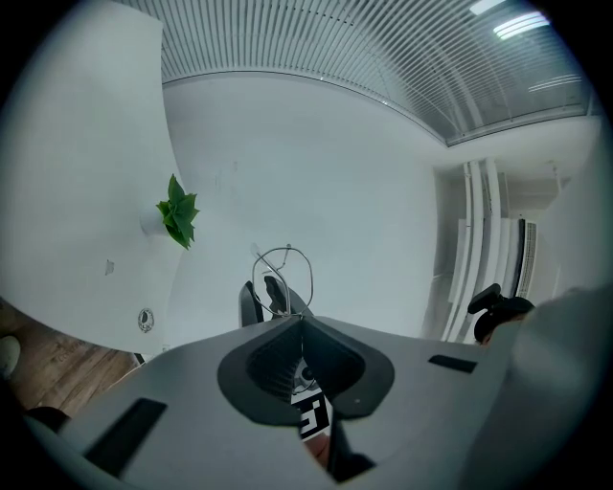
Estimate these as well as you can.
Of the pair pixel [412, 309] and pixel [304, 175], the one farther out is pixel [412, 309].
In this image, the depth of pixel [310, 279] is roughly 0.701 metres.
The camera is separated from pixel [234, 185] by 0.566 metres.
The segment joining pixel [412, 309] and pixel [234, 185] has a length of 1.473 metres.
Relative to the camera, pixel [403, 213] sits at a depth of 0.817 metres.
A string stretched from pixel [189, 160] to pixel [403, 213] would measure 1.209 metres.
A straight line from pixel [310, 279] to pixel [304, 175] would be 0.503 metres long.
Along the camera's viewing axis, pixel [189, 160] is 0.488 metres out.
